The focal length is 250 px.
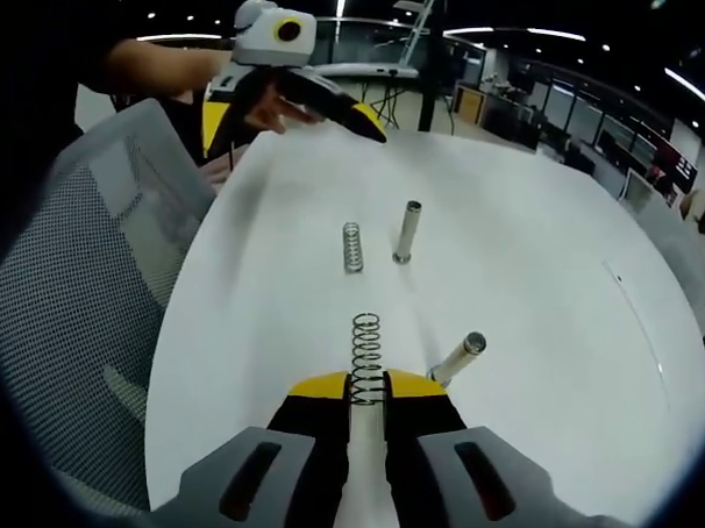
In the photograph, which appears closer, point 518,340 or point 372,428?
point 372,428

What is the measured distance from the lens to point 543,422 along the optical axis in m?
0.111

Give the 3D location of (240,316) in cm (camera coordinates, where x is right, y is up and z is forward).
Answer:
(-8.5, -4.0, 17.1)

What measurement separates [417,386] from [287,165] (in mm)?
352

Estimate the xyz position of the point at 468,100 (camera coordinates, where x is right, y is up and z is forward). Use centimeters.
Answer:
(235.4, 338.1, 385.8)

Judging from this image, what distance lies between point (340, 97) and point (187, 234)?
223mm

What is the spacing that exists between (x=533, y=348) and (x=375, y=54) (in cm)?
593.0

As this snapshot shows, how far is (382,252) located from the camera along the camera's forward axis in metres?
0.225

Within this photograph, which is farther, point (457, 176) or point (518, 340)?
point (457, 176)

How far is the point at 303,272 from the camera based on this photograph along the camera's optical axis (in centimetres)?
20.4

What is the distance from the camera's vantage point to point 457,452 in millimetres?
47

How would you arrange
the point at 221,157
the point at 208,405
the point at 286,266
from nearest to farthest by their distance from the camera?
the point at 208,405, the point at 286,266, the point at 221,157

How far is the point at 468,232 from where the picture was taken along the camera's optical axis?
0.256 metres

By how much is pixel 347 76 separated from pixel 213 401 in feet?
1.716

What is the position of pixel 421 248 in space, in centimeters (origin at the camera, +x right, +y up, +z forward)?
(6.7, 1.5, 23.2)

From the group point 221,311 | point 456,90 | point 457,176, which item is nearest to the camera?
point 221,311

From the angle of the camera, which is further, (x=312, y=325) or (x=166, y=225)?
(x=166, y=225)

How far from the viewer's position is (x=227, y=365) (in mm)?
143

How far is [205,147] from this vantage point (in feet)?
0.393

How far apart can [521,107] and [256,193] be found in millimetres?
5640

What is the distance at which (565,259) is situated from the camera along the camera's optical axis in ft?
0.775

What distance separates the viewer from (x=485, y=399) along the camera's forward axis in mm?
132

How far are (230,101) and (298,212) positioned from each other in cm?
14.3
